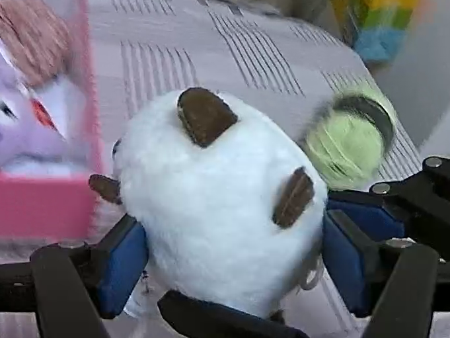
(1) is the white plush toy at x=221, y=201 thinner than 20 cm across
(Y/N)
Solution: Y
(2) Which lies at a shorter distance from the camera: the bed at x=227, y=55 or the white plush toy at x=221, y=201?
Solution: the white plush toy
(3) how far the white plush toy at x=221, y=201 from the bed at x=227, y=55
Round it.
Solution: 0.43 m
